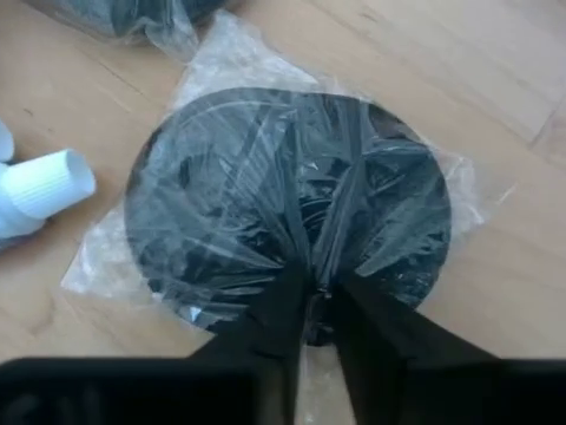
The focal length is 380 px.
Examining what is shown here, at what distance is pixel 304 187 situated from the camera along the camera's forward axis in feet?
0.33

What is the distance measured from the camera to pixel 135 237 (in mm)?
99

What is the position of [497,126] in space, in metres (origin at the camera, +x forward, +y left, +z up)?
(0.105, -0.059, 0.023)

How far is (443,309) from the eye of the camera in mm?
104

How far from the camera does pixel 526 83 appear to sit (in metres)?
0.11

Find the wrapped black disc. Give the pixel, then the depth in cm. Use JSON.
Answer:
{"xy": [313, 283], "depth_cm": 9.9}

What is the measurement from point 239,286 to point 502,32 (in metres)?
0.10

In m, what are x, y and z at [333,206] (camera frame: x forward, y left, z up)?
(0.099, -0.013, 0.002)

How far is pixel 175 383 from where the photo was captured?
34 mm

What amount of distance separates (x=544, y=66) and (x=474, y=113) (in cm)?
2.4

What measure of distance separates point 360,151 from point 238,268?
0.04m

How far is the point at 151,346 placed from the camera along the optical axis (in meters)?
0.10

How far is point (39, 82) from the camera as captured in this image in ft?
0.34

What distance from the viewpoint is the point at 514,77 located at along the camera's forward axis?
4.17 inches

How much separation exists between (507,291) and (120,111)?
0.383ft
